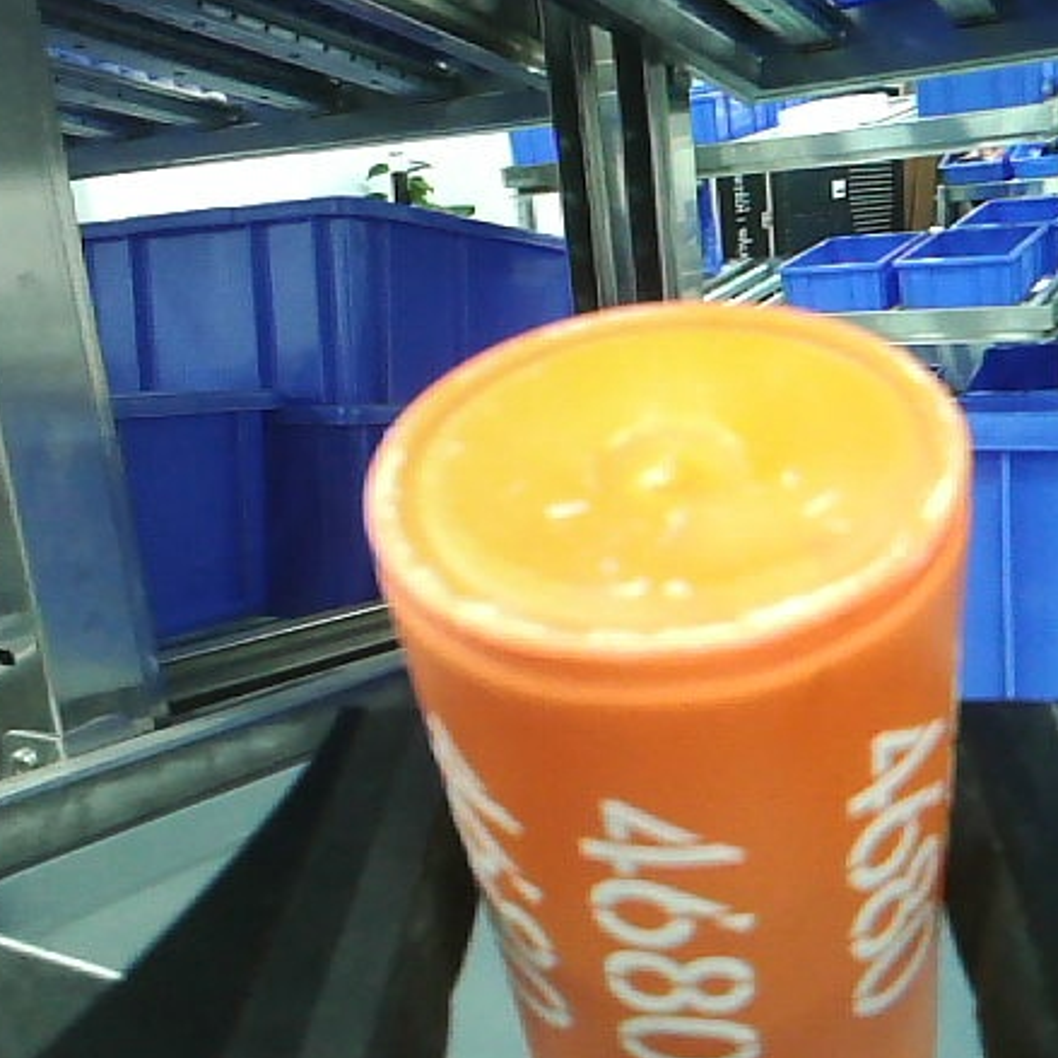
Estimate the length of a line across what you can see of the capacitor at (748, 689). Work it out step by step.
Physical span ≈ 3.9 cm
Opposite edges: (415, 689), (955, 689)
Span in pixels = 955 − 415 = 540 px
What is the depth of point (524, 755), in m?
0.08
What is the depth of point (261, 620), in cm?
89.4
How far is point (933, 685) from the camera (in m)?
0.08
